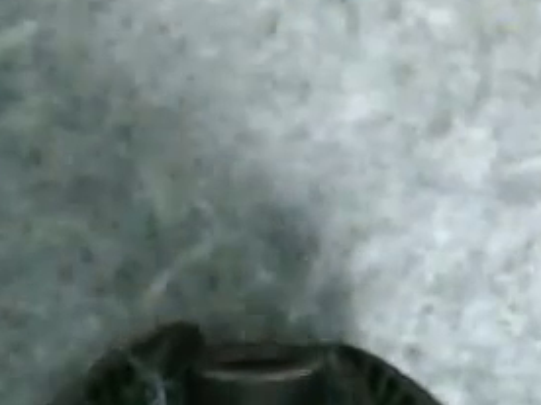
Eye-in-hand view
20 cm: is the surface at (214, 267) farther than that from the camera? Write 1 for yes and 0 for no. 0
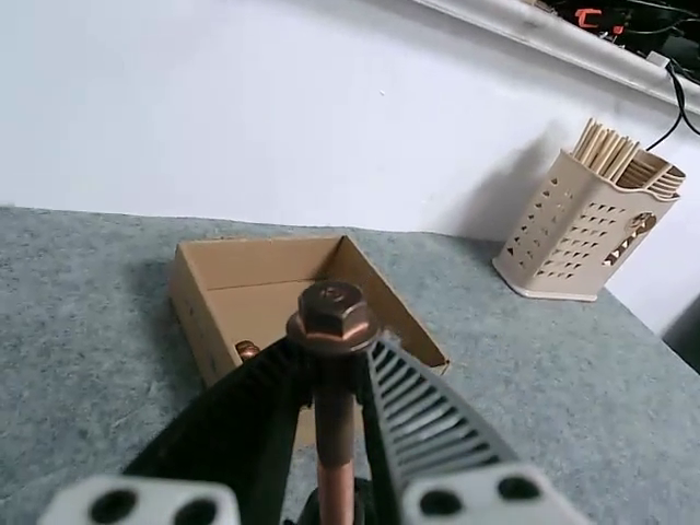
67 cm: is the surface at (197, 321) farther than that from the camera? Write 1 for yes and 0 for no. 0
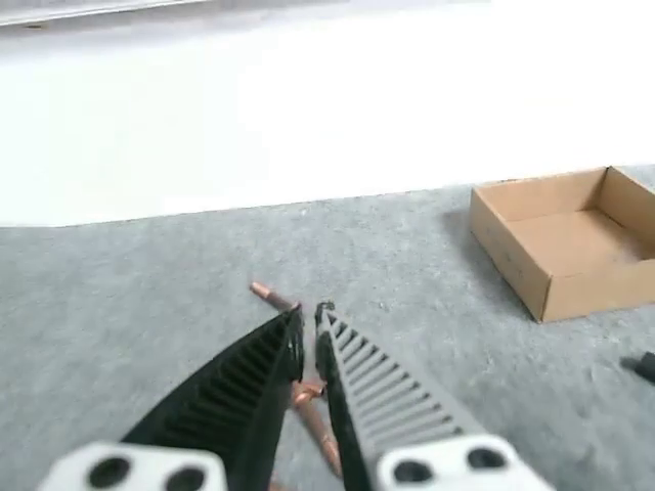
20 cm: is the box at pixel (532, 261) farther than that from the camera? Write 1 for yes and 0 for no. 1
